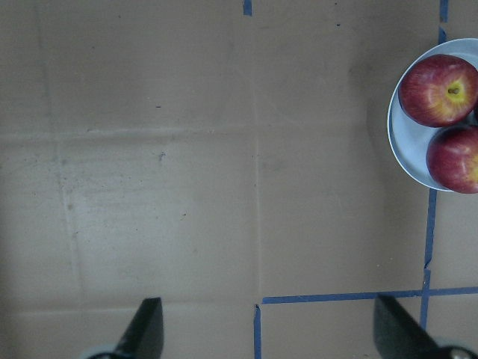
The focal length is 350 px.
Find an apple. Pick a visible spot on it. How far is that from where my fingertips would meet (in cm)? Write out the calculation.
Where the fingertips would meet: pixel (266, 305), depth ≈ 16.0 cm
Apple: pixel (438, 89), depth ≈ 36.3 cm
Forward = object depth - fingertip depth = 36.3 - 16.0 = 20.3 cm
Right of the fingertips ≈ 19.7 cm
Down from the fingertips ≈ -15.4 cm
Total distance = √(forward² + right² + down²) = √(20.3² + 19.7² + (-15.4)²) = 32.2 cm
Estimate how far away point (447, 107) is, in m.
0.365
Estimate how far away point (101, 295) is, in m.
0.473
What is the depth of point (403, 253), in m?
0.472
